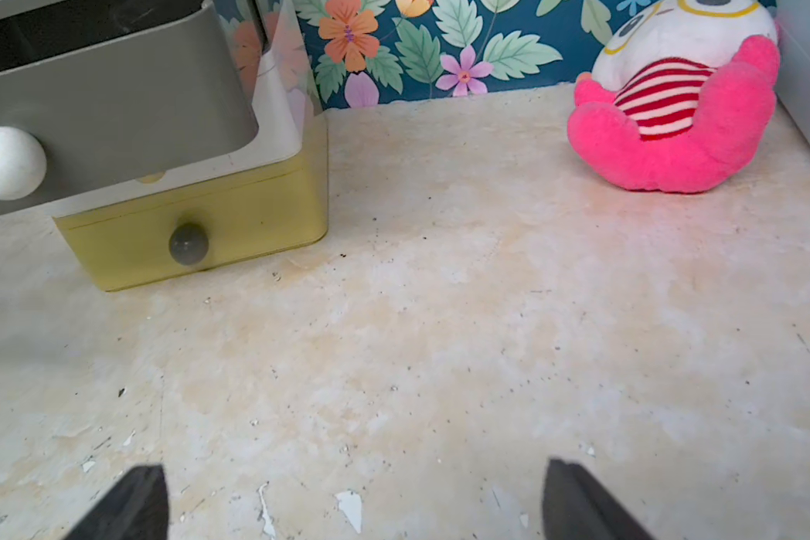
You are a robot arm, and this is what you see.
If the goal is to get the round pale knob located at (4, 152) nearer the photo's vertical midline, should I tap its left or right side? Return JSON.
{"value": "left"}
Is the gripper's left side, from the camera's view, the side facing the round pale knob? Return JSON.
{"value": "yes"}
